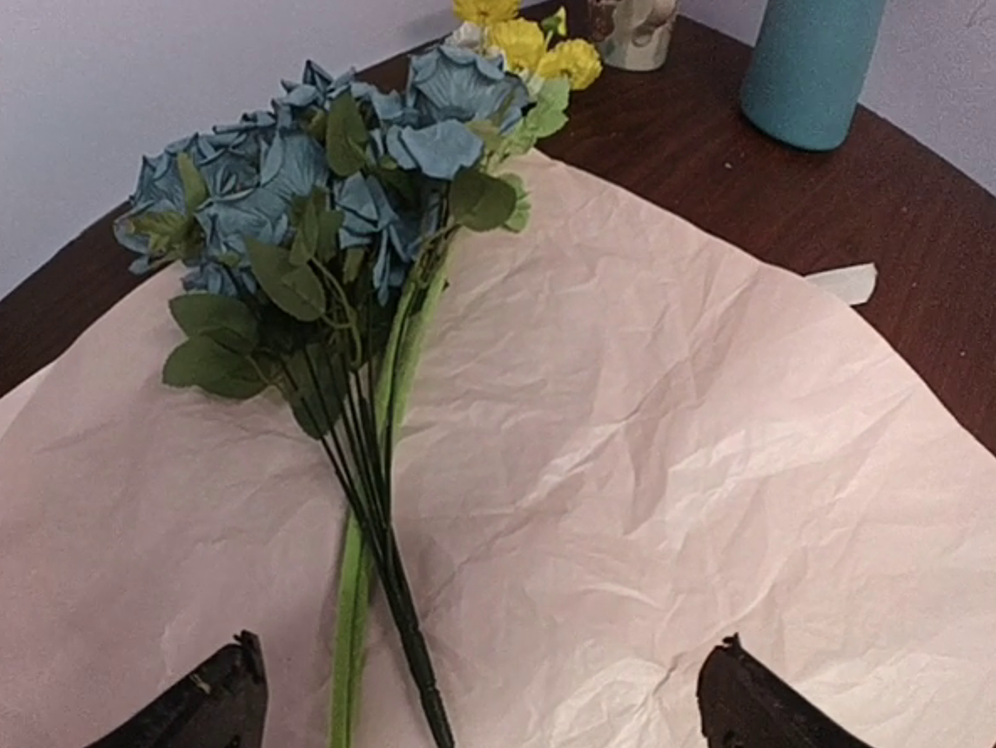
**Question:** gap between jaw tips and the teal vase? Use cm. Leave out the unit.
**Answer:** 44.0

